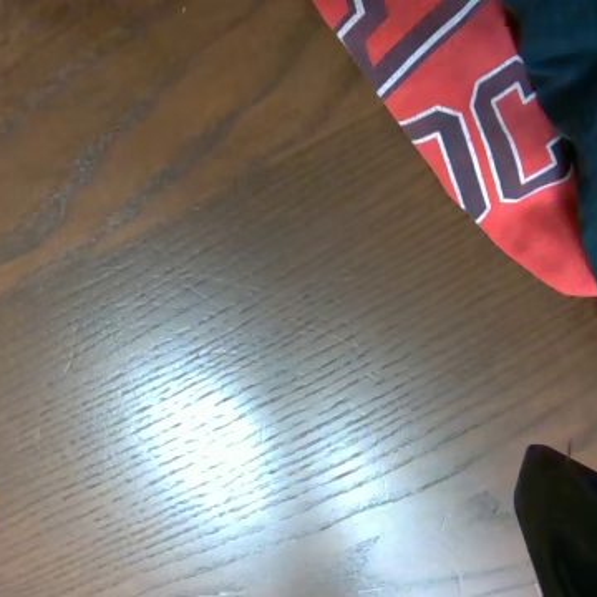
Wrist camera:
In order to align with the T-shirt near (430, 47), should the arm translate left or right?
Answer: Looks like right.
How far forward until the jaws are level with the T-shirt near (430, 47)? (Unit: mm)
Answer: Looks like 125 millimeters.
